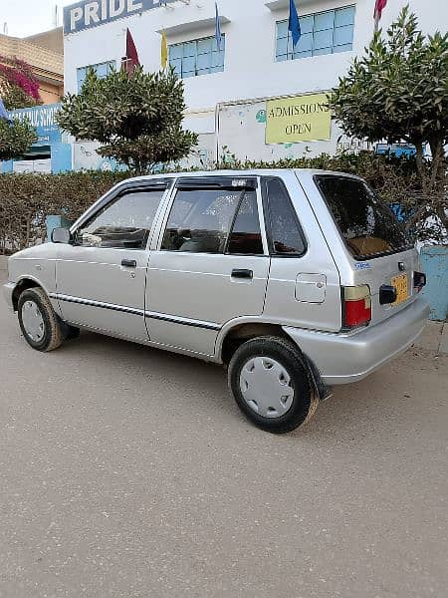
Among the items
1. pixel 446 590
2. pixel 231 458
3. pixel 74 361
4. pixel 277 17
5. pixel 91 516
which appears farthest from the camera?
pixel 277 17

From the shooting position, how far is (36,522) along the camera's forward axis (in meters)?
2.41

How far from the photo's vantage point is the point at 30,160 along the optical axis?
21.5 meters

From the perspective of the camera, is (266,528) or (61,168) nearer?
(266,528)

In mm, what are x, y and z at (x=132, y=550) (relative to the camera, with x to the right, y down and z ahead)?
(-418, 1154, 2244)

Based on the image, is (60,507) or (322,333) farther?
(322,333)

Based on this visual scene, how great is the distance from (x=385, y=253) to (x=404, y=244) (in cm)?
49

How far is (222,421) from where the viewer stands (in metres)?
3.52

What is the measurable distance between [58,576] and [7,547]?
32 cm

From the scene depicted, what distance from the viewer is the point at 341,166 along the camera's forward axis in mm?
5871

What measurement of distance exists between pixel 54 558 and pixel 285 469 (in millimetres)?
1342

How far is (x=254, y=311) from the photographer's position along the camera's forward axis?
327cm

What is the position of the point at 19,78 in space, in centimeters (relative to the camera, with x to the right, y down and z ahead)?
(-1041, -1122, 2488)

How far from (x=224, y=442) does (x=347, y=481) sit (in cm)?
83

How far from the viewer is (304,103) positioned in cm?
1420

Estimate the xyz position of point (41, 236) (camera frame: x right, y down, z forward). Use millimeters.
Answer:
(-3575, -1218, 9570)

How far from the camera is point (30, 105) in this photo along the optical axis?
969 inches

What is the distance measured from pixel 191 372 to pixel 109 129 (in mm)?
4807

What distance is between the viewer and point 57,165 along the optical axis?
21016 millimetres

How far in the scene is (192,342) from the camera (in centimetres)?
368

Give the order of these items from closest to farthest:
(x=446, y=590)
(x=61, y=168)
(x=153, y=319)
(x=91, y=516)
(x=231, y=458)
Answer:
1. (x=446, y=590)
2. (x=91, y=516)
3. (x=231, y=458)
4. (x=153, y=319)
5. (x=61, y=168)

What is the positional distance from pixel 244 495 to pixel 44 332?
9.75 ft

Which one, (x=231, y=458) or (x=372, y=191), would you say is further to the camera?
(x=372, y=191)
